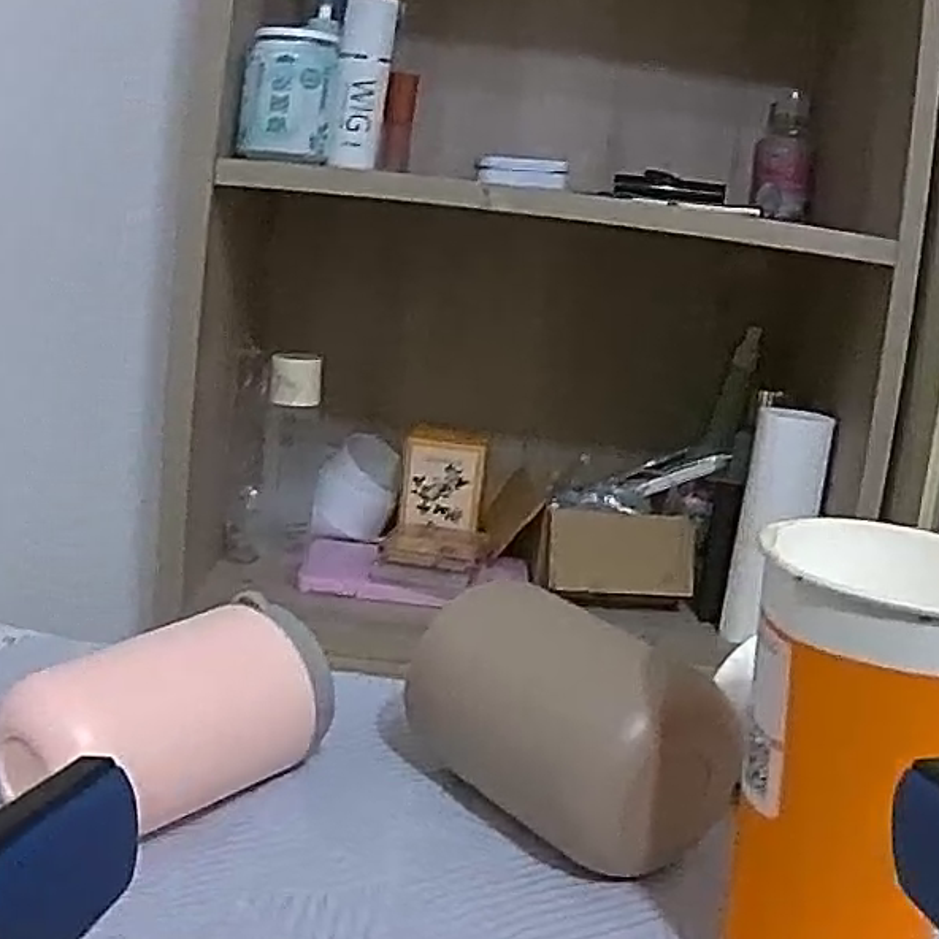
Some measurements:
Question: Suppose the cup got nudged directly away from the pink tumbler. Would it move to the right or left in the image?
A) left
B) right
Answer: B

Question: A vertical partition drawn in the image halfway between the pink tumbler and the cup splits the picture in two. Which part holds the pink tumbler: right or left?
A) left
B) right
Answer: A

